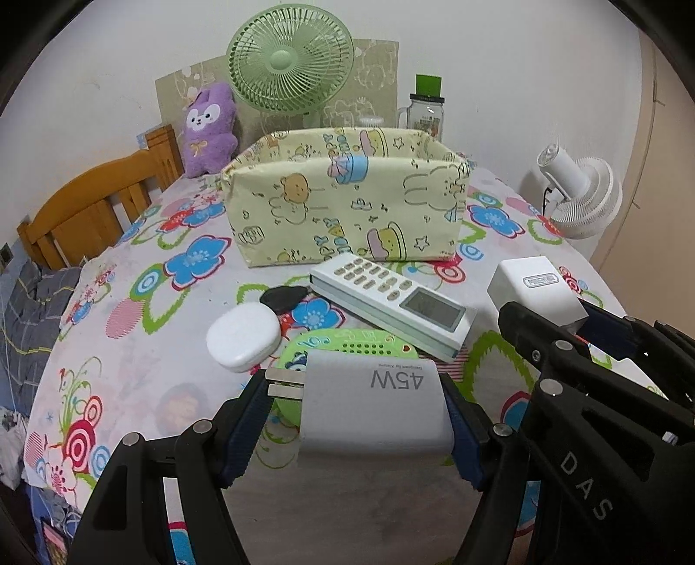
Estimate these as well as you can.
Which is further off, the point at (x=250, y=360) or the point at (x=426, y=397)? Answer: The point at (x=250, y=360)
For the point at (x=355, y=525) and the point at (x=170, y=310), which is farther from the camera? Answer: The point at (x=170, y=310)
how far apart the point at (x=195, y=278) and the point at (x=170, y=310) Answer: 4 centimeters
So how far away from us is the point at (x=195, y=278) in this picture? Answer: 24 centimeters
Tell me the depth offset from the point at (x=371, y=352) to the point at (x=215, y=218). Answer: 16 centimeters
